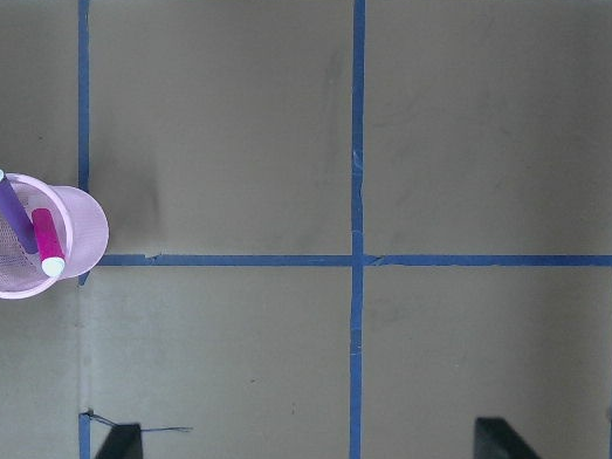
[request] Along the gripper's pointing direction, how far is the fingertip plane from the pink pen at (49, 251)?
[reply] About 0.226 metres.
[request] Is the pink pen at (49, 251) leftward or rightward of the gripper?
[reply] Left.
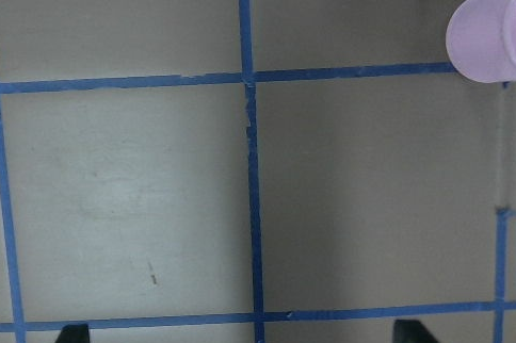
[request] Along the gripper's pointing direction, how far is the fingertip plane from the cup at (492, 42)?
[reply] About 0.238 metres.
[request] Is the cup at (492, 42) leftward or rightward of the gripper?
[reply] Right.
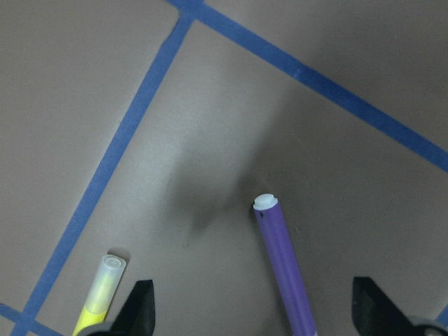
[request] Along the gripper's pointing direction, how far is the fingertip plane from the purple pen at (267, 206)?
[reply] About 0.035 metres.
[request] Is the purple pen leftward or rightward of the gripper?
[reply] Right.
